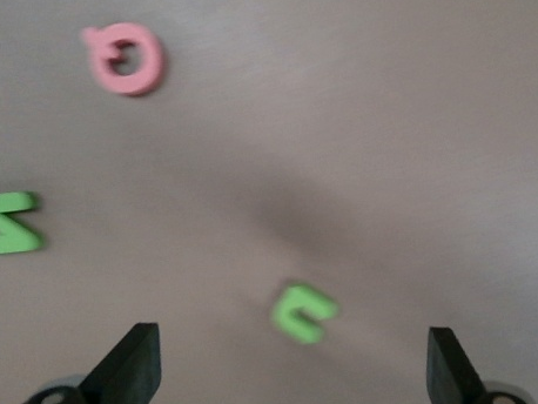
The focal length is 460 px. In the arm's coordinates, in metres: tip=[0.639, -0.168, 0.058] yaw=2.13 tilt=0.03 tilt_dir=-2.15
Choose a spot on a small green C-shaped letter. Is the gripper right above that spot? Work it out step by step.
Small green C-shaped letter: pixel (302, 310)
Where the gripper would land: (303, 295)
Gap right in the image: about -0.001 m
Gap up in the image: about -0.010 m
Image right, in the arm's axes = (cos(yaw), sin(yaw)) = (cos(2.13), sin(2.13)) = (-0.531, 0.848)
Image up, in the arm's axes = (-sin(yaw), cos(yaw)) = (-0.848, -0.531)
Move = gap right * image right + gap up * image up = -0.001 * (-0.531, 0.848) + (-0.010) * (-0.848, -0.531) = (0.009, 0.004) m
Target = tip + move = (0.639, -0.168) + (0.009, 0.004) = (0.648, -0.164) m
Distance to move = sqrt(0.009^2 + 0.004^2) = 0.010 m
Lined up (within 0.02 m)? 0.010 < 0.02, so yes
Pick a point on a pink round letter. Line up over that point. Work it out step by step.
Pink round letter: pixel (126, 60)
Where the gripper would land: (303, 295)
Gap right in the image: about -0.085 m
Gap up in the image: about 0.116 m
Image right, in the arm's axes = (cos(yaw), sin(yaw)) = (cos(2.13), sin(2.13)) = (-0.531, 0.848)
Image up, in the arm's axes = (-sin(yaw), cos(yaw)) = (-0.848, -0.531)
Move = gap right * image right + gap up * image up = -0.085 * (-0.531, 0.848) + 0.116 * (-0.848, -0.531) = (-0.053, -0.134) m
Target = tip + move = (0.639, -0.168) + (-0.053, -0.134) = (0.586, -0.302) m
Distance to move = sqrt((-0.053)^2 + (-0.134)^2) = 0.144 m
Lined up to begin with (within 0.02 m)? 0.144 >= 0.02, so no
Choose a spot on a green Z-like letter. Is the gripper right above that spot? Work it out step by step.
Green Z-like letter: pixel (2, 223)
Where the gripper would land: (303, 295)
Gap right in the image: about -0.149 m
Gap up in the image: about 0.037 m
Image right, in the arm's axes = (cos(yaw), sin(yaw)) = (cos(2.13), sin(2.13)) = (-0.531, 0.848)
Image up, in the arm's axes = (-sin(yaw), cos(yaw)) = (-0.848, -0.531)
Move = gap right * image right + gap up * image up = -0.149 * (-0.531, 0.848) + 0.037 * (-0.848, -0.531) = (0.048, -0.146) m
Target = tip + move = (0.639, -0.168) + (0.048, -0.146) = (0.687, -0.314) m
Distance to move = sqrt(0.048^2 + (-0.146)^2) = 0.154 m
Lined up (within 0.02 m)? 0.154 >= 0.02, so no
